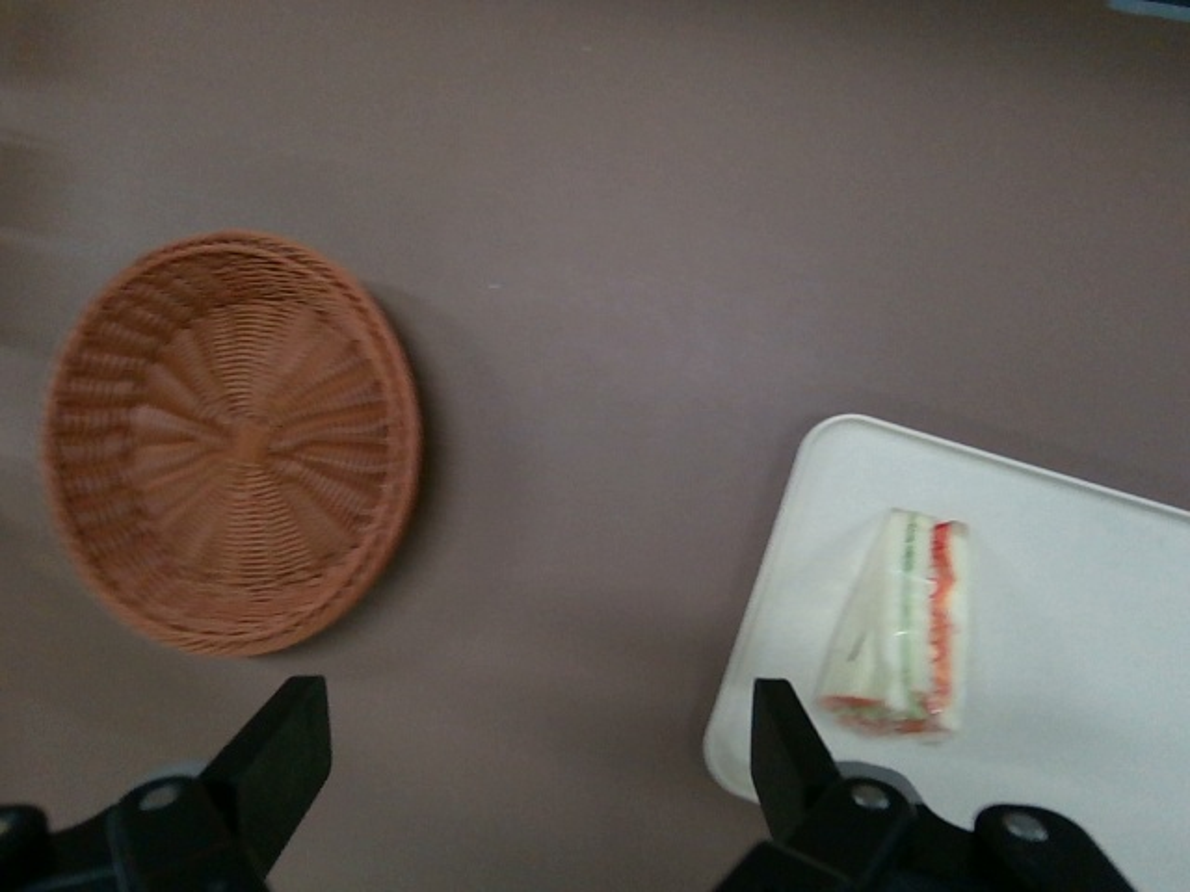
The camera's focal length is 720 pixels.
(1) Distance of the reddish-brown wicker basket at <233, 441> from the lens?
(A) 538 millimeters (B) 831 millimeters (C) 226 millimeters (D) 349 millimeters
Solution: A
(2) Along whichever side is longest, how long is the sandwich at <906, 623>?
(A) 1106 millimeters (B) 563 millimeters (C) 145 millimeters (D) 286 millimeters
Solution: C
